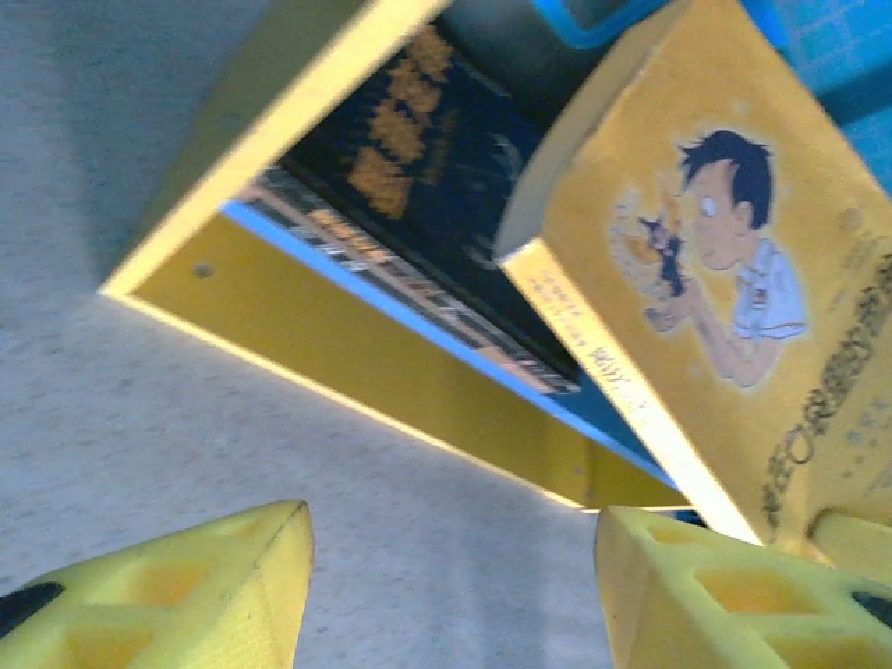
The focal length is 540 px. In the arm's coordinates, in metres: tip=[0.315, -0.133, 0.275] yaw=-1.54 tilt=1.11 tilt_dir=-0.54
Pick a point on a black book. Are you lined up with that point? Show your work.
Black book: at (404, 167)
Spot straight below the gripper: (54, 540)
Gap right in the picture ≈ 0.060 m
Gap up in the picture ≈ 0.161 m
Picture right, in the arm's axes = (cos(yaw), sin(yaw)) = (cos(-1.54), sin(-1.54)) = (0.031, -1.000)
Picture up, in the arm's axes = (-sin(yaw), cos(yaw)) = (1.000, 0.031)
Move = gap right × picture right + gap up × picture up = 0.060 × (0.031, -1.000) + 0.161 × (1.000, 0.031) = (0.163, -0.055) m
Target = tip + move = (0.315, -0.133) + (0.163, -0.055) = (0.478, -0.188) m
Length of the move = √(0.163² + (-0.055)²) = 0.172 m
Lined up (within 0.02 m)? 0.172 ≥ 0.02, so no
